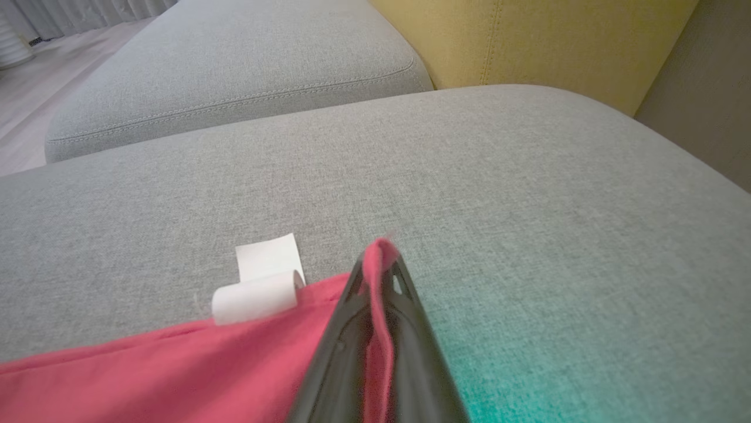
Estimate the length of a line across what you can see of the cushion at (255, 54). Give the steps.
Physical span ≈ 47.4 cm
Opposite edges: (79, 88), (393, 28)
Span in the image = sqrt((393 - 79)^2 + (88 - 28)^2) = 320 px
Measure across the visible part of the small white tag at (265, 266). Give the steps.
Physical span ≈ 2.5 cm
Opposite edges: (239, 273), (299, 258)
Span in the image = sqrt((299 - 239)^2 + (273 - 258)^2) = 62 px
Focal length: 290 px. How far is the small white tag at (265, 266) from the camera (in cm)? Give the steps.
Depth = focal length * physical span / span in the image = 290 * 2.5 / 62 = 11.7 cm
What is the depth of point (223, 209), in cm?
14.8
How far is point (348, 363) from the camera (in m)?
0.064
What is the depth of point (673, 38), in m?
0.341
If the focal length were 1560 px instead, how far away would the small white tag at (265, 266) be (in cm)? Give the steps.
Depth = focal length * physical span / span in the image = 1560 * 2.5 / 62 = 62.9 cm
